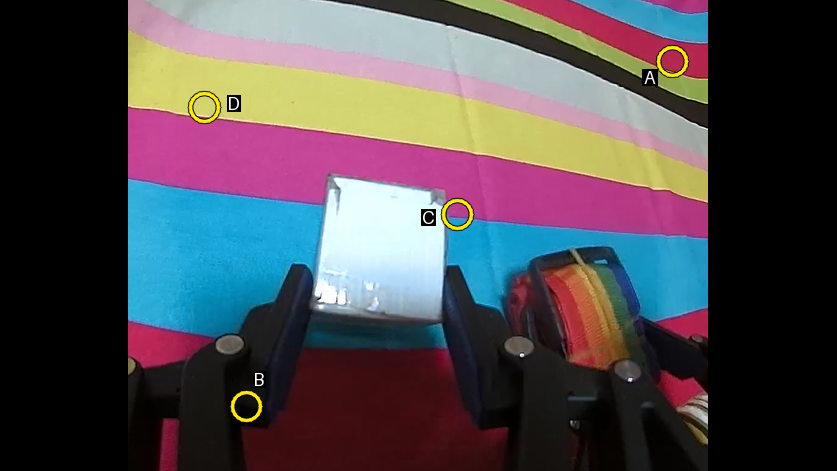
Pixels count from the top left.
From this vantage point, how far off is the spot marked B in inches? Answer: 2.6 in.
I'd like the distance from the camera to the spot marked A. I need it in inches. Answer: 16.2 in.
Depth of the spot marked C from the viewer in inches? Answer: 7.2 in.
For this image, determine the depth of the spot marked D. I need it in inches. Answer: 6.1 in.
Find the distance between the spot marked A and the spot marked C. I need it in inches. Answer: 18.8 in.
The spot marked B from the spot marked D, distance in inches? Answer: 5.9 in.
